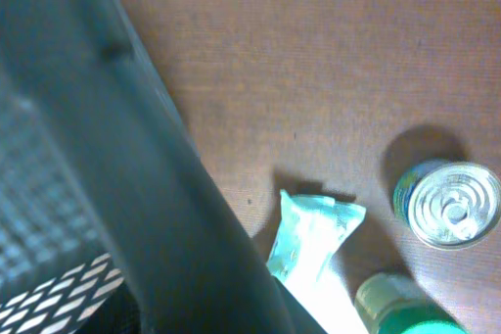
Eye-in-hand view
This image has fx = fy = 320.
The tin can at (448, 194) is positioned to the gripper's right.
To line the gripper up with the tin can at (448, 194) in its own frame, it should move 20.8 cm to the right and 5.5 cm down.
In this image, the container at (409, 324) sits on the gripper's right.
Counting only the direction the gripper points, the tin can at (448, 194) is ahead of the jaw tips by 16.8 cm.
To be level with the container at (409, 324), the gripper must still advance 10.5 cm.
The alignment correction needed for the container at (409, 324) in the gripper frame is 16.0 cm to the right and 13.7 cm down.
